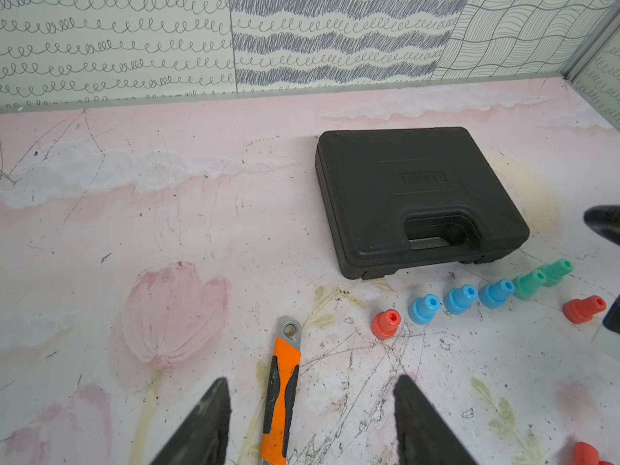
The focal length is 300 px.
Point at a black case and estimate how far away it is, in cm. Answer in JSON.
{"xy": [417, 201], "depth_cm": 35.9}
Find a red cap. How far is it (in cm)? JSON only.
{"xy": [581, 310], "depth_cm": 36.2}
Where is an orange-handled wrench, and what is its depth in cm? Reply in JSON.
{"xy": [287, 347], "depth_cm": 30.4}
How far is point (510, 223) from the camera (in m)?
0.361
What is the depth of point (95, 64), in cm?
45.0
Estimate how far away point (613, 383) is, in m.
0.341
